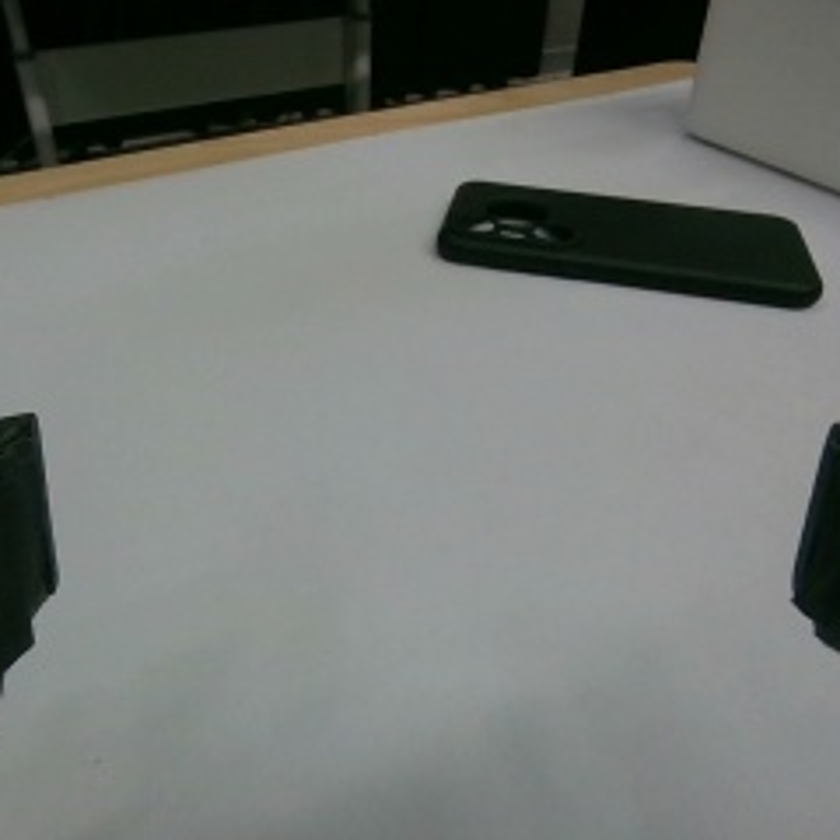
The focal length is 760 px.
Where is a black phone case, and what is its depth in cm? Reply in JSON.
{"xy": [705, 253], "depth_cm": 33.5}
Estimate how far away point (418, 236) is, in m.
0.365
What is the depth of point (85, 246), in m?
0.353
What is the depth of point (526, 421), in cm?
25.7
